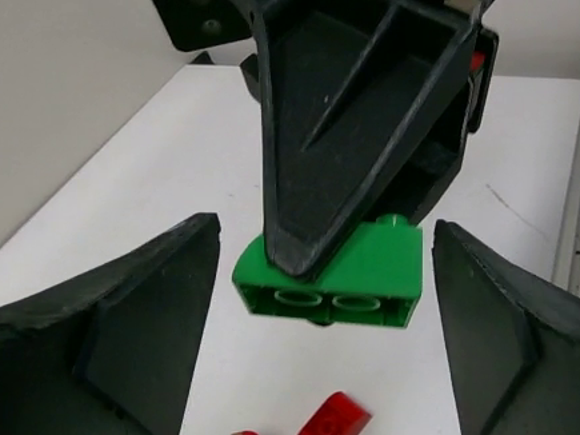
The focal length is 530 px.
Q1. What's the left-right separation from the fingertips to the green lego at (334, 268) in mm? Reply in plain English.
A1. 4 mm right to line up with the green lego at (334, 268).

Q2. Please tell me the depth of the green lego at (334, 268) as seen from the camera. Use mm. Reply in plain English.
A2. About 130 mm from the camera.

